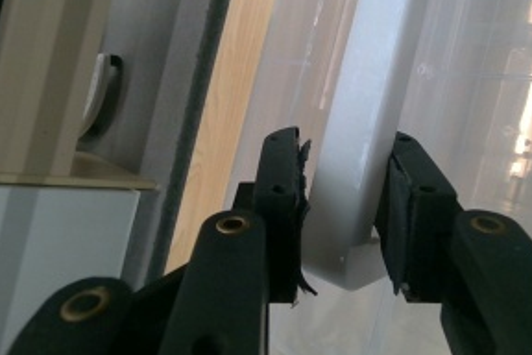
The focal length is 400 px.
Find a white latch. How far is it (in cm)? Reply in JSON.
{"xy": [366, 102], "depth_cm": 9.7}
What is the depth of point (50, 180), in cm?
123.9
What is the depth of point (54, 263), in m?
1.273
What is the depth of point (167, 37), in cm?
162.3
